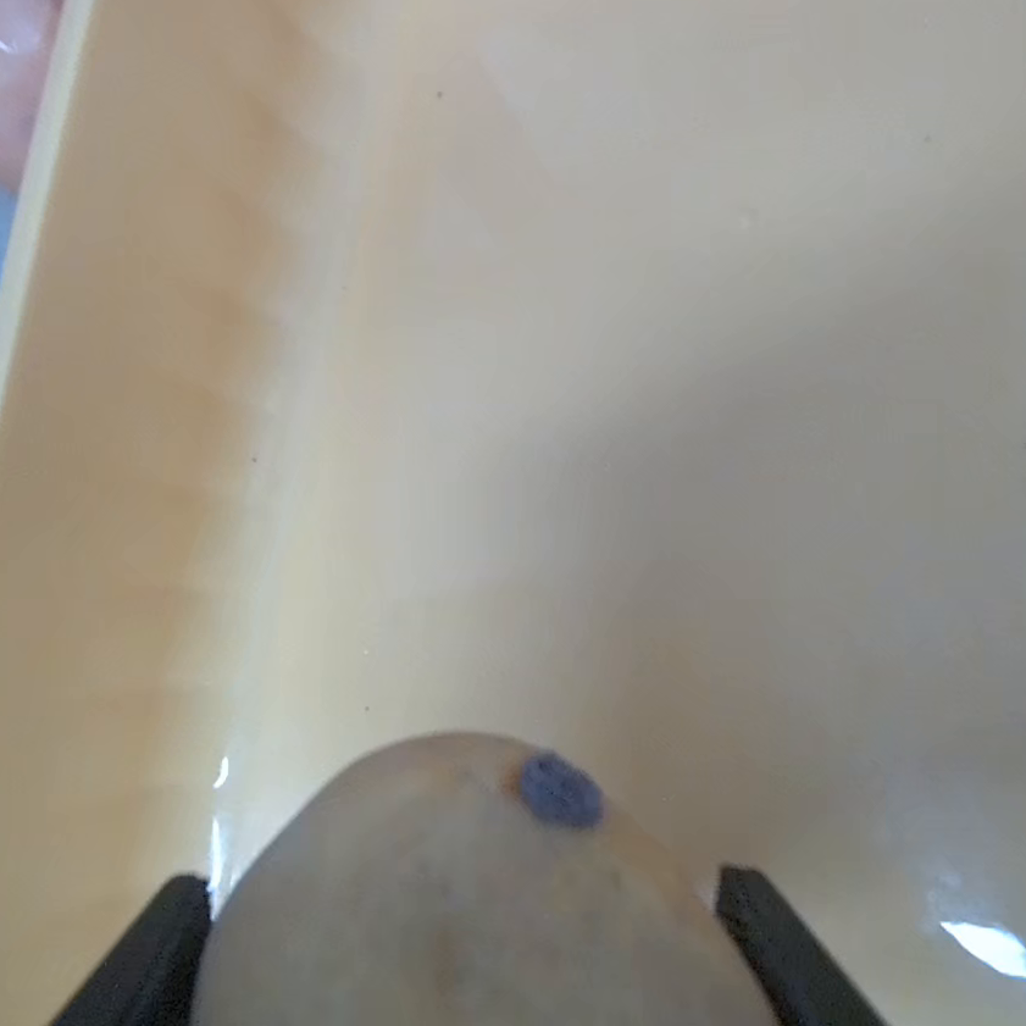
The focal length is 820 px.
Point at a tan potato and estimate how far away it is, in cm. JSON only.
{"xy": [480, 1013], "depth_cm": 6.6}
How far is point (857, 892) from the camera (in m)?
0.16
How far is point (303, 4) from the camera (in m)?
0.20
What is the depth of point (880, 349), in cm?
16.8
